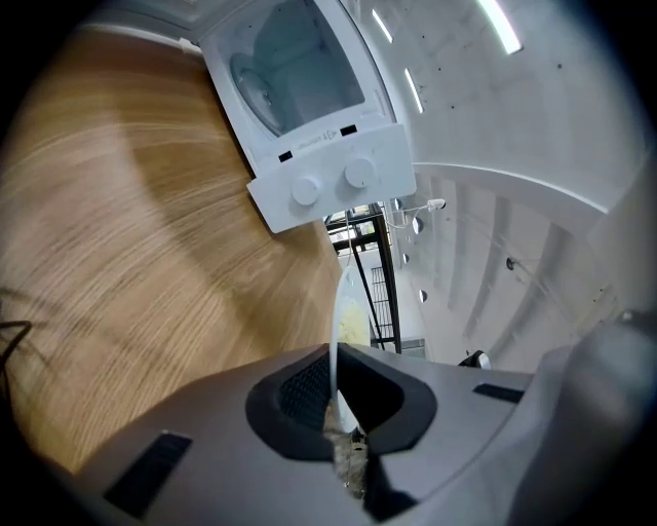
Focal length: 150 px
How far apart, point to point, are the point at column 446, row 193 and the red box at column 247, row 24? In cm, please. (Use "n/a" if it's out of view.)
n/a
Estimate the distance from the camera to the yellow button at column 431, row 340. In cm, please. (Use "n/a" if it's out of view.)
n/a
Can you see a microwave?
yes
